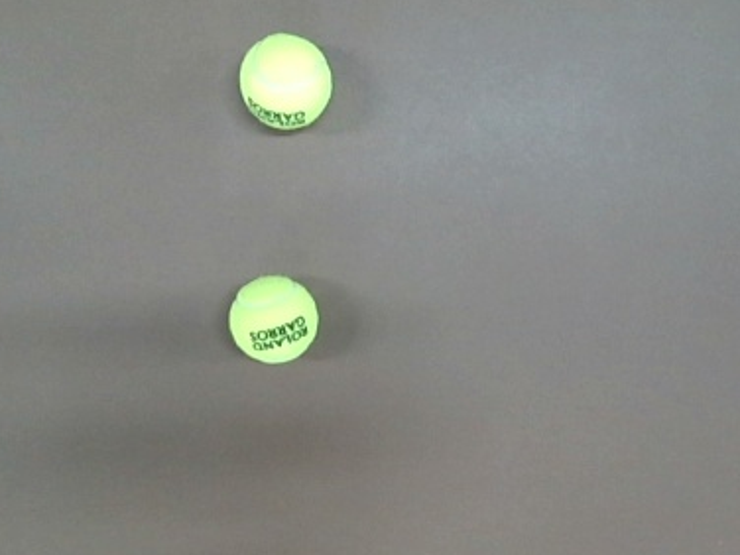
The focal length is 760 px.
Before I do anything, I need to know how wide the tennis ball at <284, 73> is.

about 2.5 inches

